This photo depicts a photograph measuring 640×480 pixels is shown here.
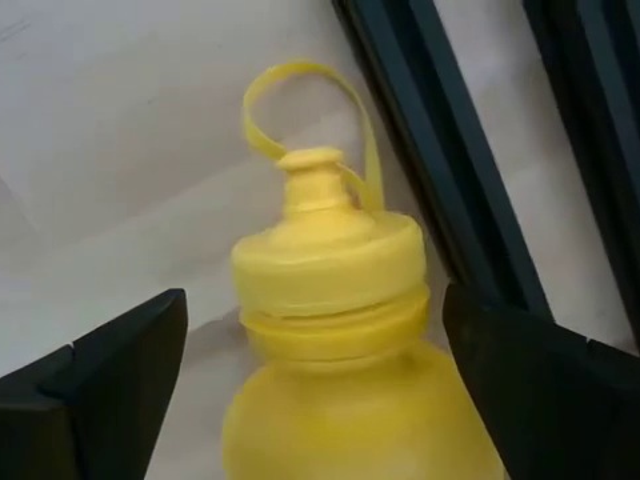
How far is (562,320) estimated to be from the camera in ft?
0.528

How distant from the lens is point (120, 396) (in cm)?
6.9

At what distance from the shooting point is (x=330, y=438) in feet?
0.328

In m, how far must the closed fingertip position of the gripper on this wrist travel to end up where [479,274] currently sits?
0.056

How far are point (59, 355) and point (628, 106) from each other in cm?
15.8

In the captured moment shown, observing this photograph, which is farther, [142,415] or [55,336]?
[55,336]

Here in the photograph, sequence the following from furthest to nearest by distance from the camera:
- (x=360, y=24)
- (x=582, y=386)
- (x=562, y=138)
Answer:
(x=562, y=138) → (x=360, y=24) → (x=582, y=386)

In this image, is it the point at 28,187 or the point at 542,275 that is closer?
the point at 28,187

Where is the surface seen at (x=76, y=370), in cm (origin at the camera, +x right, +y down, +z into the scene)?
(-3.7, 2.0, 6.2)

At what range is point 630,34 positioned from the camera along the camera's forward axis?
128 mm

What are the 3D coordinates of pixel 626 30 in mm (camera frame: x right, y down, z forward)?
(86, -59, 128)

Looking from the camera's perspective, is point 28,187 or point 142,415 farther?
point 28,187

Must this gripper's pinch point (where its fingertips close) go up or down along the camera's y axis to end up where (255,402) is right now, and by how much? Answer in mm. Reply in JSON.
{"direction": "down", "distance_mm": 25}

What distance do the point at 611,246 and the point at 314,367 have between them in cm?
11.5

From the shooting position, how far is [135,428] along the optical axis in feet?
0.246

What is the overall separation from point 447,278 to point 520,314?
0.205ft

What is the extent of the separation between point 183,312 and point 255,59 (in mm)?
80

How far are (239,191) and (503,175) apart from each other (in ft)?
0.286

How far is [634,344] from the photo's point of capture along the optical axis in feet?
0.543

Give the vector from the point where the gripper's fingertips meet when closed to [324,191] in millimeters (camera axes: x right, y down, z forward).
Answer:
(0, -30, 3)

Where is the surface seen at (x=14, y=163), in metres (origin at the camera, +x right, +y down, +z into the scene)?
(-0.097, -0.024, 0.129)

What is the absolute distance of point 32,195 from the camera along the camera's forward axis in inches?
5.18

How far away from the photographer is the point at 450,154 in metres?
0.130

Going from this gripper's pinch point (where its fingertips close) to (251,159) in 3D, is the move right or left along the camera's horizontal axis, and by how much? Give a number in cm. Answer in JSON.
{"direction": "left", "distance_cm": 2.3}

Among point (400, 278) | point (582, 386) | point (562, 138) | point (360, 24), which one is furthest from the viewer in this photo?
point (562, 138)

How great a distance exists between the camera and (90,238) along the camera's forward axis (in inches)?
5.38
